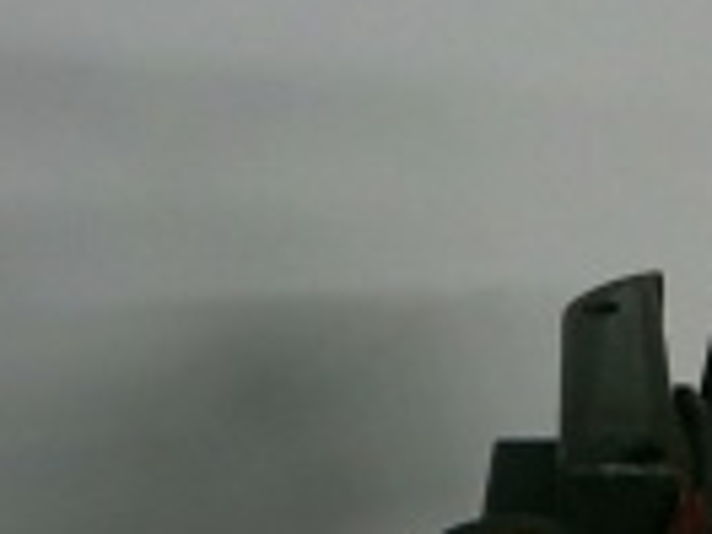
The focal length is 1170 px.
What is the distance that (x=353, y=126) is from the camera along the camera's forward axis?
15.1 cm

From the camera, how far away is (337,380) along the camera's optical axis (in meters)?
0.134

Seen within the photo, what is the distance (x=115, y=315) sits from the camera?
0.130 meters

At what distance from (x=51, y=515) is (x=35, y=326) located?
20 mm

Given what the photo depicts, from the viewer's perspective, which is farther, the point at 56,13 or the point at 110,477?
the point at 56,13

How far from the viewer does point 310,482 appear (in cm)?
12.8

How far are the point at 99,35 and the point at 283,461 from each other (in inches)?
2.14

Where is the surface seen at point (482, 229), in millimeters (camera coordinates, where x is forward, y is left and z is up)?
(151, -17, 5)

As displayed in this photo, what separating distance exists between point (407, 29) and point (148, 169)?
43 mm

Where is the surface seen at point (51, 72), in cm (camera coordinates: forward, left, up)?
(14.0, 3.3, 2.1)

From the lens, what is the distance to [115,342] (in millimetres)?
128

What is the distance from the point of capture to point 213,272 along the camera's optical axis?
13.6 centimetres

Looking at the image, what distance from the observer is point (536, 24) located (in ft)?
0.562

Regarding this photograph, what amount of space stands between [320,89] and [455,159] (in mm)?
19

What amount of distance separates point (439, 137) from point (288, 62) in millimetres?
21

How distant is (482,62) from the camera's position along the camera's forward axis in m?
0.164

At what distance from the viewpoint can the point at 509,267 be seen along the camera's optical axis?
15.0 cm

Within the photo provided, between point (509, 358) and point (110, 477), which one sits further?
point (509, 358)

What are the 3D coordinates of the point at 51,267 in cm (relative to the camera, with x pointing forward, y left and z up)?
(13.0, 3.1, 0.0)
